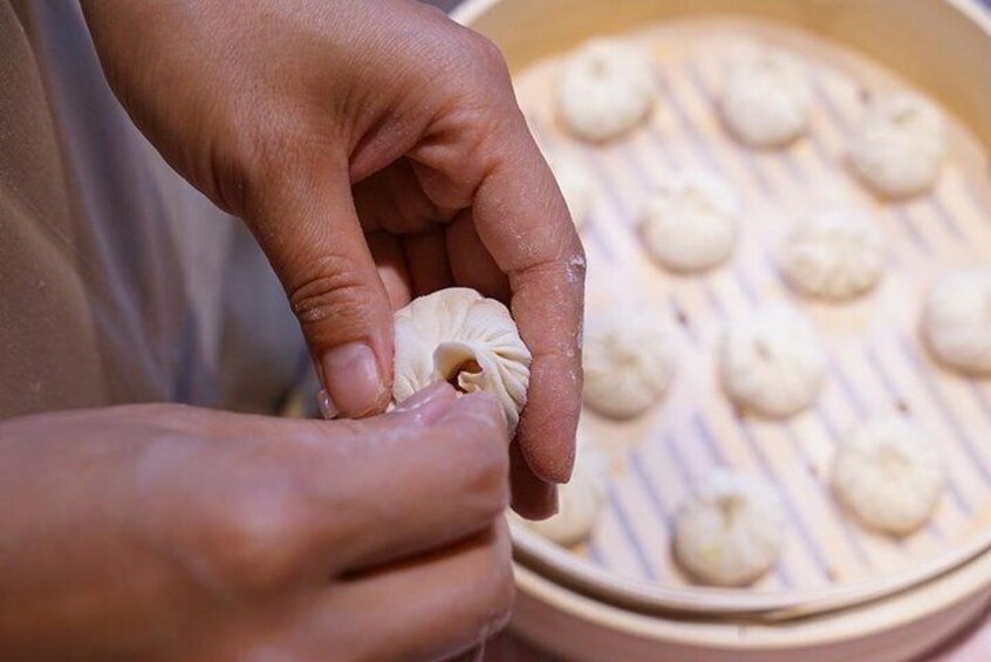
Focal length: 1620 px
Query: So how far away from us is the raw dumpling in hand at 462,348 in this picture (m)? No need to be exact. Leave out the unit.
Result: 0.37
